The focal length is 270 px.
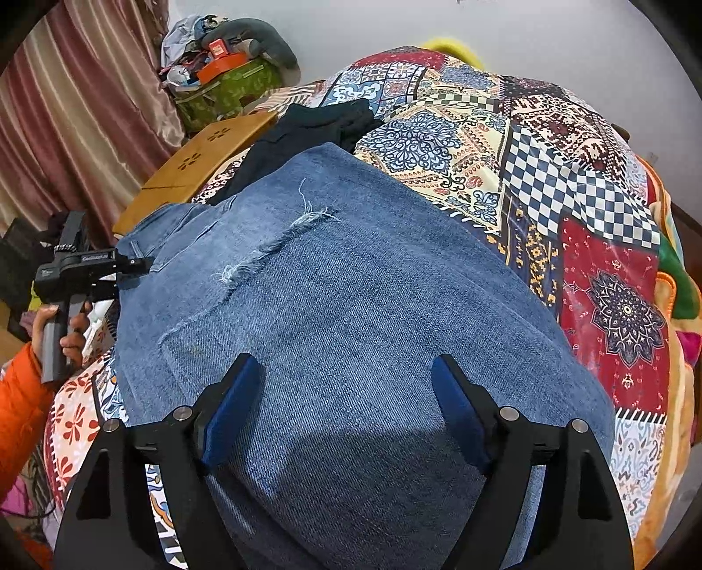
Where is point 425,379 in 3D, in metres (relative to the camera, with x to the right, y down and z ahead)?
(0.035, 0.038, 0.107)

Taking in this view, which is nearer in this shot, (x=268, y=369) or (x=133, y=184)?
(x=268, y=369)

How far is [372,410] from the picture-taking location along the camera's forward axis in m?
0.10

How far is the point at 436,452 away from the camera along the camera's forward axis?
87 mm

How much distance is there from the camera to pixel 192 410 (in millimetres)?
70

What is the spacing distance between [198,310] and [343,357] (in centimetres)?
9.3

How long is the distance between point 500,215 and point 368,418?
0.694 ft

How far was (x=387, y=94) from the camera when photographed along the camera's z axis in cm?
44.2

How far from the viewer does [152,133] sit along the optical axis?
107.7 cm

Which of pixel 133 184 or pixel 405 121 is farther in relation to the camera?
pixel 133 184

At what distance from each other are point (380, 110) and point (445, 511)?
22.76 inches

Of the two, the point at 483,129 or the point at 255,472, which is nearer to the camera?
the point at 255,472

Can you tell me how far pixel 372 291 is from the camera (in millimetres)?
134

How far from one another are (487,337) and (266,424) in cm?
10.6

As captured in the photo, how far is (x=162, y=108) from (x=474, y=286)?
1899 mm

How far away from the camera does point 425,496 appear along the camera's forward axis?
77mm

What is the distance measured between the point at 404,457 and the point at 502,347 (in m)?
0.07

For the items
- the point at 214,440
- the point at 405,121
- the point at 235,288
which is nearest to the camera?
the point at 214,440

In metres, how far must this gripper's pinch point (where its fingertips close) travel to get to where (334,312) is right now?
0.03

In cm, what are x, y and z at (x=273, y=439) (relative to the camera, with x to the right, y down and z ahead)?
(-2.8, 5.9, 9.4)

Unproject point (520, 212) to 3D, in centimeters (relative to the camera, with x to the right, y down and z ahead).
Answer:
(16.4, -7.2, 20.5)

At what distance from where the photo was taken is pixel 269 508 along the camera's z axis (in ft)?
0.26

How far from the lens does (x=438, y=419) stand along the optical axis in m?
0.10

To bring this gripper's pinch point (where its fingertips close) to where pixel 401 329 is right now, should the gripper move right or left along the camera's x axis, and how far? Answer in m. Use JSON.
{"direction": "right", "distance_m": 0.025}

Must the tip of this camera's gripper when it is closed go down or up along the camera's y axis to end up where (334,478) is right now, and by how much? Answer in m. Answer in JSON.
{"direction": "down", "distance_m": 0.034}

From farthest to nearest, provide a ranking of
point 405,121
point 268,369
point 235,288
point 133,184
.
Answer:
point 133,184 → point 405,121 → point 235,288 → point 268,369

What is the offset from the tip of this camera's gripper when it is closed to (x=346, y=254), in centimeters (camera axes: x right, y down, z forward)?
(0.1, -5.7, 2.0)
